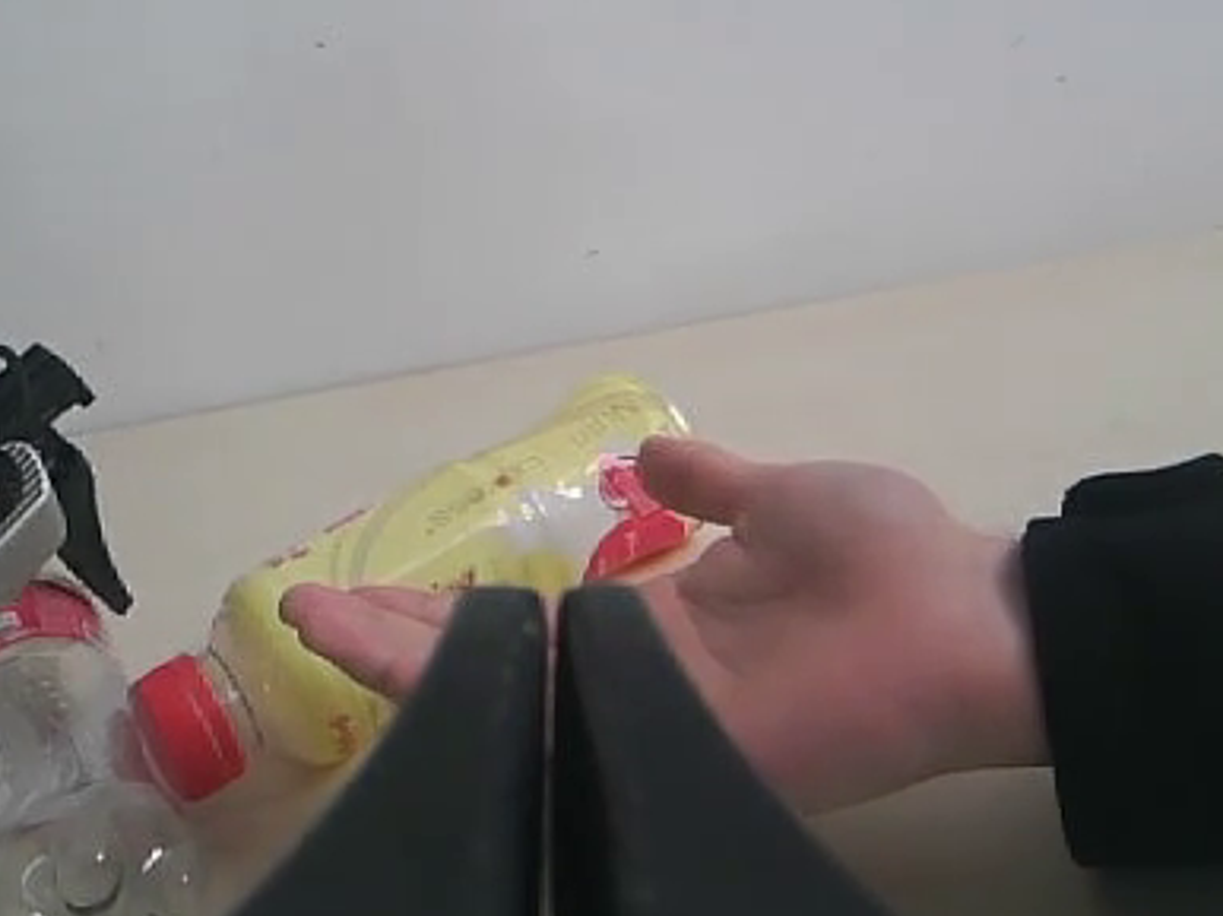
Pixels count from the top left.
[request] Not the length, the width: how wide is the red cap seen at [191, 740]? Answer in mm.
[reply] 23
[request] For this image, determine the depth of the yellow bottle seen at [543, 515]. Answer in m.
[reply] 0.473
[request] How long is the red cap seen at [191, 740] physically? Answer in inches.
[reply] 1.5
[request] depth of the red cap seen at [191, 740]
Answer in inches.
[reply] 17.0
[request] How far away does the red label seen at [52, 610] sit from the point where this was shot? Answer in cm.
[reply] 47.9
